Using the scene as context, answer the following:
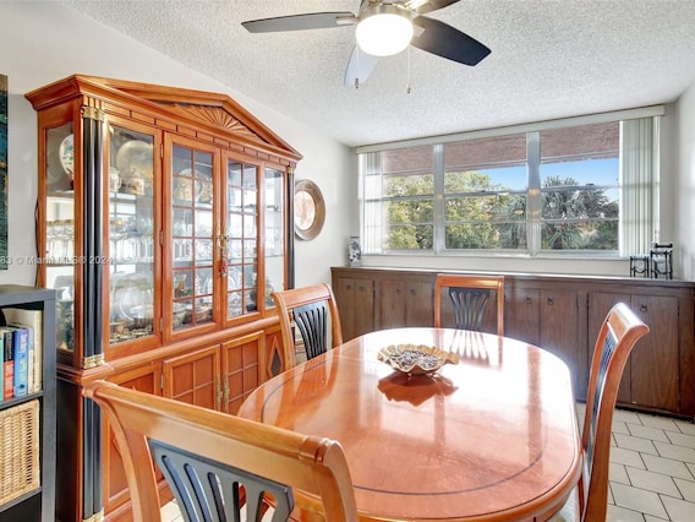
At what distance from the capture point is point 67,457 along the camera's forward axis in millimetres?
1645

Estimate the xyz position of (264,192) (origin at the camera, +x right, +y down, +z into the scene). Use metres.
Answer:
(-0.58, -0.48, 2.66)

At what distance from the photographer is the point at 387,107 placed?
3.20 m

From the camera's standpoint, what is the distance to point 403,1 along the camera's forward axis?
4.57 ft

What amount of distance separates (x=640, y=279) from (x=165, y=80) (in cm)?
367

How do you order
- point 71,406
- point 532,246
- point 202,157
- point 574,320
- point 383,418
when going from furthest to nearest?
point 532,246 → point 574,320 → point 202,157 → point 71,406 → point 383,418

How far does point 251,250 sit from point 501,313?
1669 mm

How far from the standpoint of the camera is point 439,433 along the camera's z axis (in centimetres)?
105

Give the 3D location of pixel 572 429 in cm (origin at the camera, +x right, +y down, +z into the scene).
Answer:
(64, 48, 107)

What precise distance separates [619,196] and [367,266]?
2549 mm

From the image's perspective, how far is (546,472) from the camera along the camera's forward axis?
873mm

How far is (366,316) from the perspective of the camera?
4.04 metres

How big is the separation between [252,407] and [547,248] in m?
3.41

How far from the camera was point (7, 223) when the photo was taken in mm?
1659

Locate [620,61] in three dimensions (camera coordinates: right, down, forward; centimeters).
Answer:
(174, -126, 241)

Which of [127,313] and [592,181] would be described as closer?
[127,313]

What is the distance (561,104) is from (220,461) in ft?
11.9

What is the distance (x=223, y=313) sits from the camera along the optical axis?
7.55ft

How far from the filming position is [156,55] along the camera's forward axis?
7.59 feet

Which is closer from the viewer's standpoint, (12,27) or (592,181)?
(12,27)

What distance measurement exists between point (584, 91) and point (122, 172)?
318 cm

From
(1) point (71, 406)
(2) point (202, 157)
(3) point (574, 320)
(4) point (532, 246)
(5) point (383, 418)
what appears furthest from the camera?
(4) point (532, 246)
